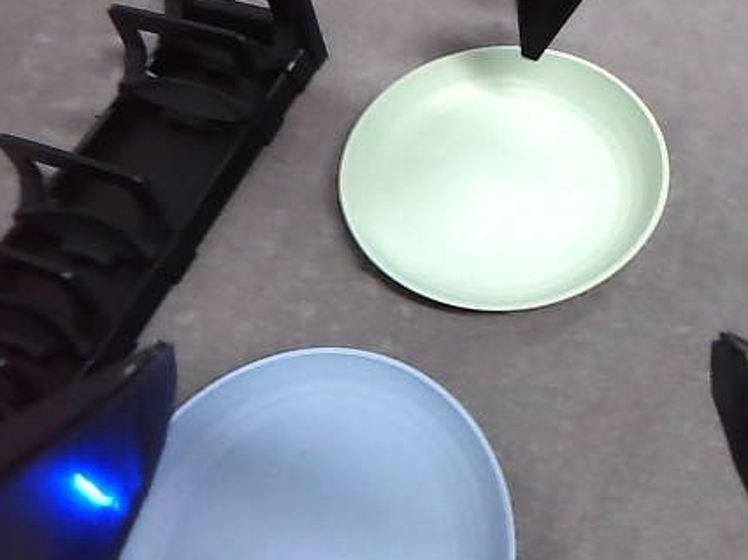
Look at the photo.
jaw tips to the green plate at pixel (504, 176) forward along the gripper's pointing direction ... 37.1 centimeters
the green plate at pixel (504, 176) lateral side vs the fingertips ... right
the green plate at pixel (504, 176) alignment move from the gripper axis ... 3.8 centimeters to the right, then 9.1 centimeters down
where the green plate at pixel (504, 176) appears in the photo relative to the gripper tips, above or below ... above
